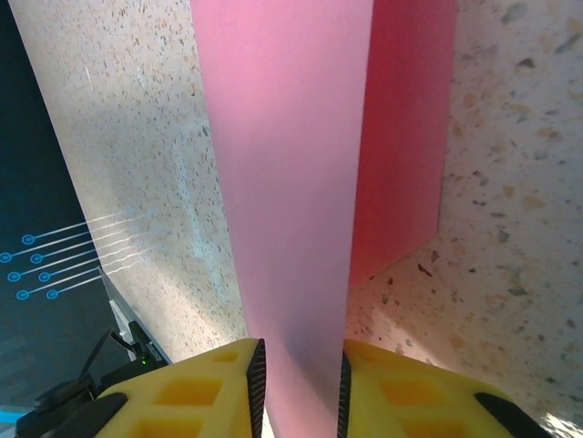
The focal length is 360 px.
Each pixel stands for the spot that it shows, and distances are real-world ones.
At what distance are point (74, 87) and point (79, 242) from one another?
1.307 ft

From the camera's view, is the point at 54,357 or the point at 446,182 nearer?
the point at 446,182

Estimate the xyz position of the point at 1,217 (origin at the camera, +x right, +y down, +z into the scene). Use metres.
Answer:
(-0.475, -0.008, 0.575)

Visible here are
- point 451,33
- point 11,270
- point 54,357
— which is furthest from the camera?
point 54,357

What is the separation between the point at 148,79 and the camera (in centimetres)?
18.6

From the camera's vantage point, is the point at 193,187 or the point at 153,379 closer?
the point at 153,379

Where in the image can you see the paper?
(287, 182)

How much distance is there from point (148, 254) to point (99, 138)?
0.115 m

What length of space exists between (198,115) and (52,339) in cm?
70.8

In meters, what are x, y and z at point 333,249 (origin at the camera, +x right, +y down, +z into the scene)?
(0.008, 0.005, 0.073)

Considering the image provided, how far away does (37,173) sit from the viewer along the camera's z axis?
590mm

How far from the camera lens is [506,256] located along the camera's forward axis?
7.1cm

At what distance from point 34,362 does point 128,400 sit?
0.783 meters

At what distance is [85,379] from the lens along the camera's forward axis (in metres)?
0.398

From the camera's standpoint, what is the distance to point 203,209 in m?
0.184

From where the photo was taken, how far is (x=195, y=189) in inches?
7.24

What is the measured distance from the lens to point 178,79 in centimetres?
15.9

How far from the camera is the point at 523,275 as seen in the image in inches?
2.73
